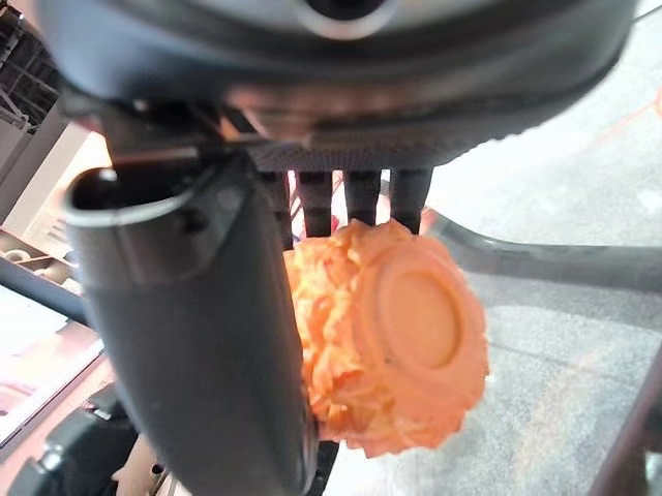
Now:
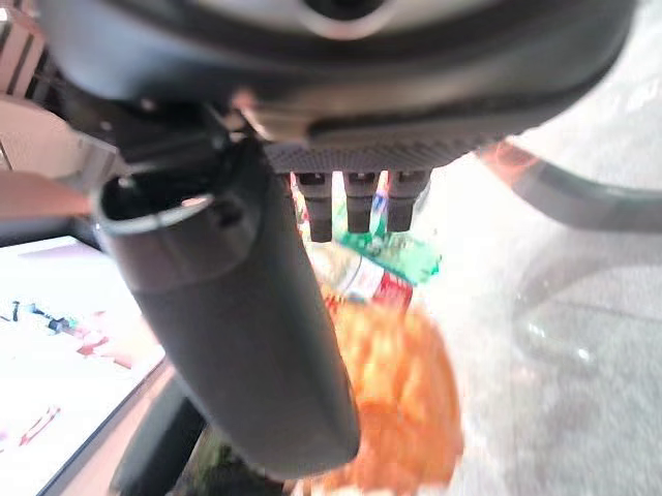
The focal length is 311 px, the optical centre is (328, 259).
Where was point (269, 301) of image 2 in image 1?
on the gripper
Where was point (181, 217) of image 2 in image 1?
moved
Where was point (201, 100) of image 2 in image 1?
on the gripper
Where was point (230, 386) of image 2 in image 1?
on the gripper
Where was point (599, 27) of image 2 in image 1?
on the gripper
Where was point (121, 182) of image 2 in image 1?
on the gripper
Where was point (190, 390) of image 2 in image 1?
on the gripper
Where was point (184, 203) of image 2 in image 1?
moved
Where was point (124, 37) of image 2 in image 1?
on the gripper
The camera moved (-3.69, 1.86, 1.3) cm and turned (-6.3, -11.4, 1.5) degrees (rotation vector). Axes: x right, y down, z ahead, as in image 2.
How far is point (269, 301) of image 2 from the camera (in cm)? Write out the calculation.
Same point in image 1: it moves with the camera, so can't triangulate
Depth: about 5.7 cm
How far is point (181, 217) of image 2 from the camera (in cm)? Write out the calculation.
Same point in image 1: it moved, so can't triangulate
Depth: about 4.8 cm
